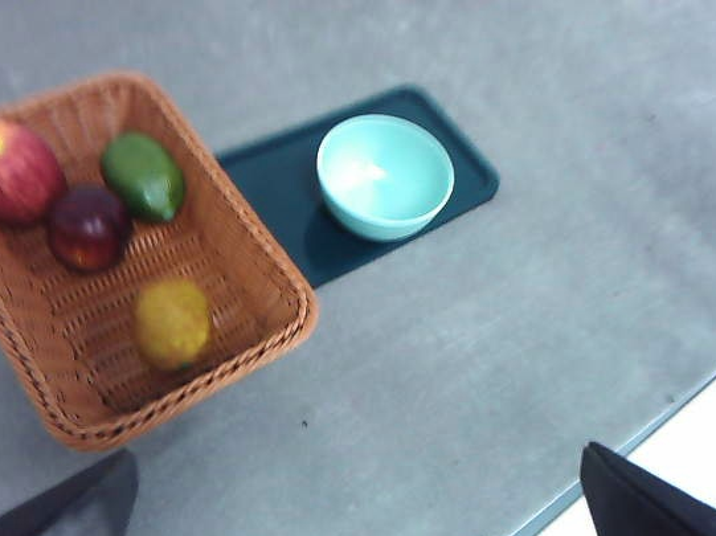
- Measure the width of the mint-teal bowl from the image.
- Just about 0.124 m.
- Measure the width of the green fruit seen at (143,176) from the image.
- Just about 0.051 m.
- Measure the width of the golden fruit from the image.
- Just about 0.052 m.
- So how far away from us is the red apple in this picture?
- The depth is 0.431 m.
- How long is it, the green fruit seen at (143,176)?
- Somewhere around 0.074 m.
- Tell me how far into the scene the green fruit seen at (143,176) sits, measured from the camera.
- 0.466 m or so.
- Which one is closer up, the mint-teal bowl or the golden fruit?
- It's the golden fruit.
